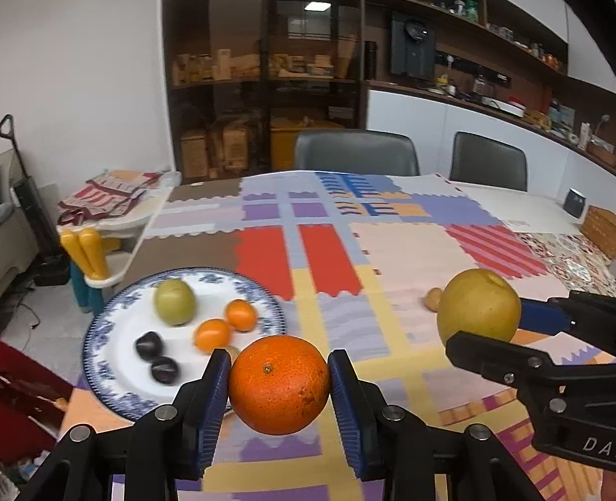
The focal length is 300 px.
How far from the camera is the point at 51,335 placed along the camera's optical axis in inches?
40.93

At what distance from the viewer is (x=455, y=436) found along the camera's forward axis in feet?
0.225

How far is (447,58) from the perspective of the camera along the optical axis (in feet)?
4.398

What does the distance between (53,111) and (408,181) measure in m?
1.826

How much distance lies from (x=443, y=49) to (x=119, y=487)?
2.061 m

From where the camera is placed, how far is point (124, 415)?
18.0 cm

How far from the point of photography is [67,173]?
1309 millimetres

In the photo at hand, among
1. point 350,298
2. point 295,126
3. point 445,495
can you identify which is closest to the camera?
point 445,495

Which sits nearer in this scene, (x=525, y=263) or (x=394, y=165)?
(x=525, y=263)

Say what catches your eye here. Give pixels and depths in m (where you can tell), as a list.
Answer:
- blue-rimmed plate [115, 335]: 0.262 m
- wicker box [607, 231]

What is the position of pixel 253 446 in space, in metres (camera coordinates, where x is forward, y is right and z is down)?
(0.192, -0.040, 0.151)

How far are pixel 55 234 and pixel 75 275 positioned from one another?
0.595 meters

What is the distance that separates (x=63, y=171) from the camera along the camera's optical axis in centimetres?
129.6

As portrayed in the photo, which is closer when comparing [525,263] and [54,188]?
[525,263]

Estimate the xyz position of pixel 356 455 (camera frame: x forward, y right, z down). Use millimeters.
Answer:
(69, 15, 57)

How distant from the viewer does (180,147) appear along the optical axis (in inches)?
47.50

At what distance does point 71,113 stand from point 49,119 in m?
0.163

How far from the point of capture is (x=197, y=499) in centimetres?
14.8
